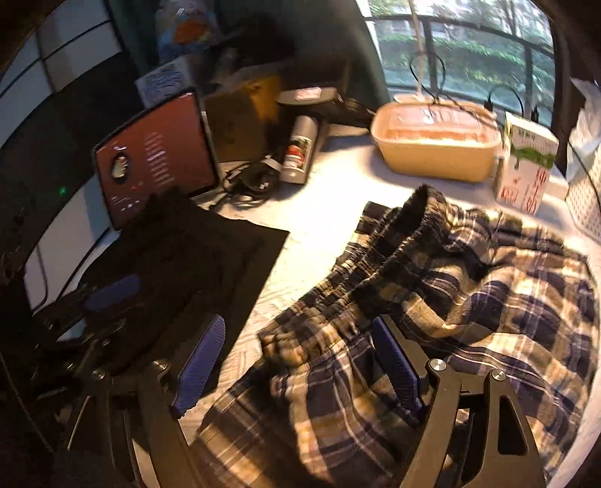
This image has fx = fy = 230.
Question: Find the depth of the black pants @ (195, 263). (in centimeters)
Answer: About 21.1cm.

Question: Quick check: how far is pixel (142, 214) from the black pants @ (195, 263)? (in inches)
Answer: About 7.0in.

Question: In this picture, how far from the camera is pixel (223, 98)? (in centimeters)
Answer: About 26.6cm.

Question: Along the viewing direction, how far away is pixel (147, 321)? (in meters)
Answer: About 0.191m.

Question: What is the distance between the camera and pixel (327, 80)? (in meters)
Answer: About 0.250m.

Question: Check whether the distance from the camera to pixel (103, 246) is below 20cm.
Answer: Nope.

